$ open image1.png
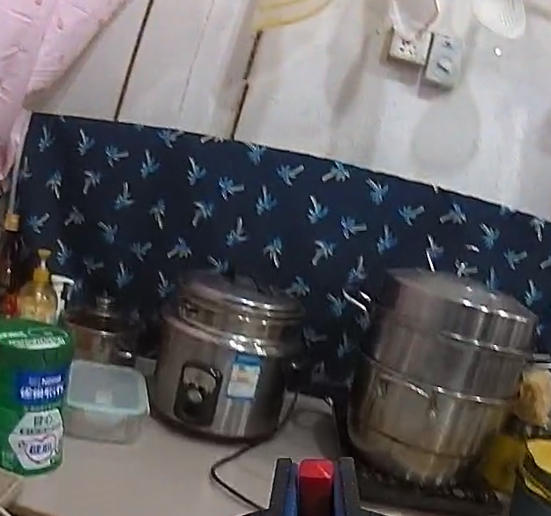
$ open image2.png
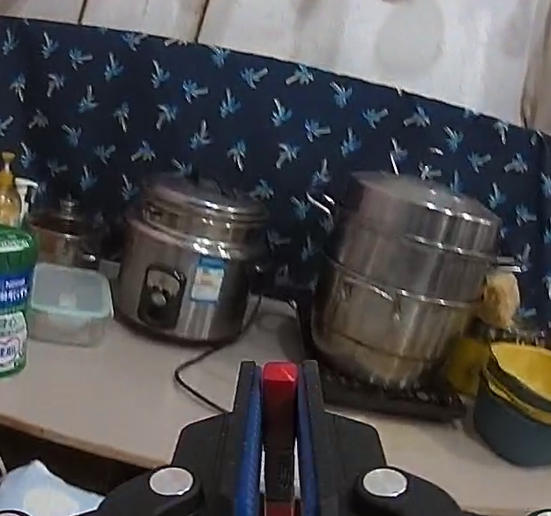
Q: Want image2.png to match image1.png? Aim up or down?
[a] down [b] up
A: [b] up
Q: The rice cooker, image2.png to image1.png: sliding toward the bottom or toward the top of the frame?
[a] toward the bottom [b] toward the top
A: [a] toward the bottom
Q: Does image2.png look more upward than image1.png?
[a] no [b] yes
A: [a] no
